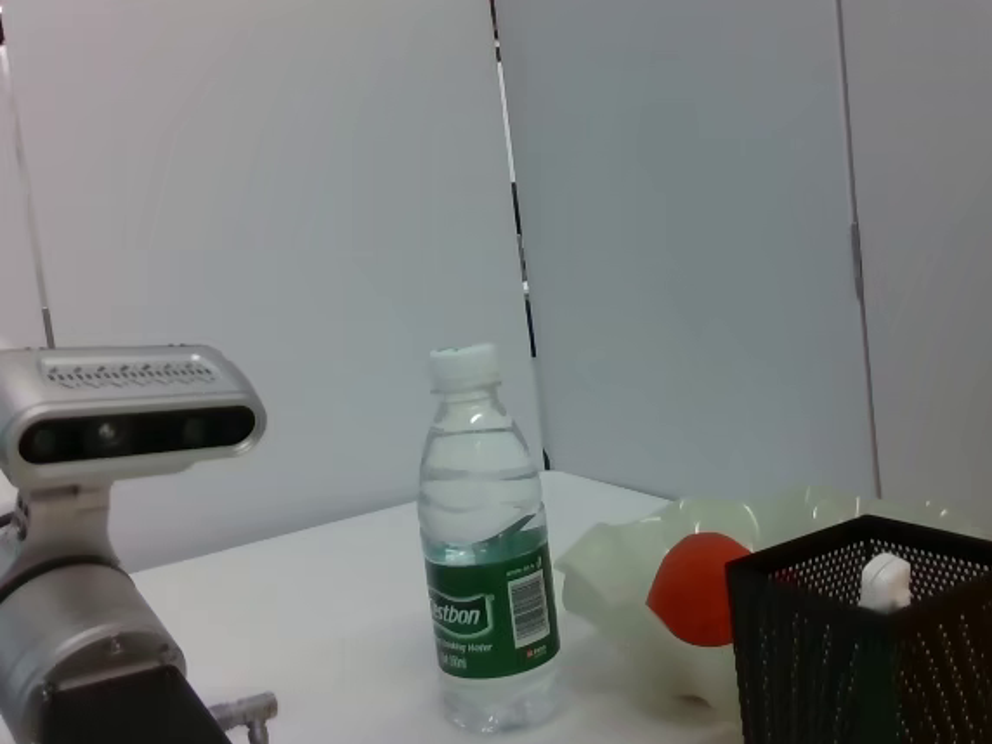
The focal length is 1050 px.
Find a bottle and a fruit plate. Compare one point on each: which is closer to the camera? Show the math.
Bottle: pixel (482, 519), depth ≈ 48.0 cm
Fruit plate: pixel (611, 567), depth ≈ 57.6 cm
Compare the depths: 48.0 < 57.6
Closer to the camera: bottle
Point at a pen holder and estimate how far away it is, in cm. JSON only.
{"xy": [946, 672], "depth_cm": 31.4}
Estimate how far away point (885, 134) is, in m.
0.627
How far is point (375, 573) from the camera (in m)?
0.760
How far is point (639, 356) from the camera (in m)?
0.876
